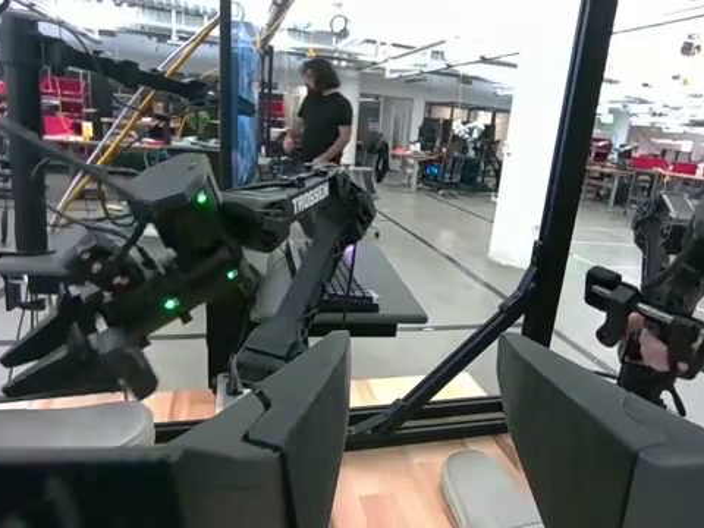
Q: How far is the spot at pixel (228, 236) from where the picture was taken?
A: The estimated depth of the spot at pixel (228, 236) from the camera is 43.8 centimetres.
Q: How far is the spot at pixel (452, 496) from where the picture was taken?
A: The estimated depth of the spot at pixel (452, 496) from the camera is 55.2 centimetres.
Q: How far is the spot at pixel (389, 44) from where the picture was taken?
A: The estimated depth of the spot at pixel (389, 44) from the camera is 552.0 centimetres.
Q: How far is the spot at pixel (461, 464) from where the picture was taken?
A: The estimated depth of the spot at pixel (461, 464) from the camera is 59.8 centimetres.
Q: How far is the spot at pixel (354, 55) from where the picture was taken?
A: The estimated depth of the spot at pixel (354, 55) from the camera is 554.8 centimetres.
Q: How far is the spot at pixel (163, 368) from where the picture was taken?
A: The estimated depth of the spot at pixel (163, 368) from the camera is 247.9 centimetres.
